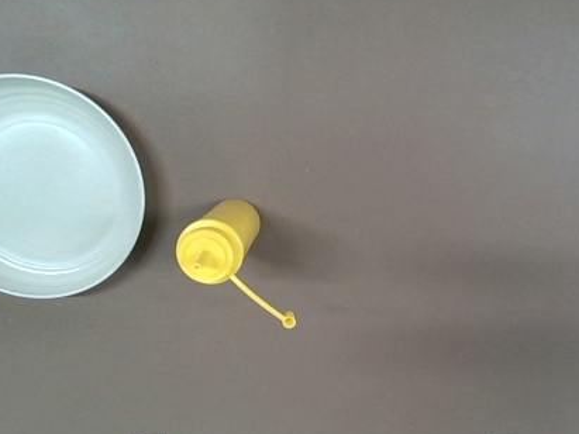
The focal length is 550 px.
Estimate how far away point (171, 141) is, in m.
0.502
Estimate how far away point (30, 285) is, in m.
0.504
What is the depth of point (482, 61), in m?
0.510
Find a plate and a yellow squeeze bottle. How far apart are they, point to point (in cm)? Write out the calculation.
Plate: at (27, 186), depth ≈ 49.5 cm
Yellow squeeze bottle: at (212, 247), depth ≈ 37.8 cm
Offset across the image ≈ 21.0 cm
Depth offset = 49.5 - 37.8 = 11.7 cm
Distance = √(offset across the image² + depth offset²) = √(21.0² + 11.7²) = 24.0 cm
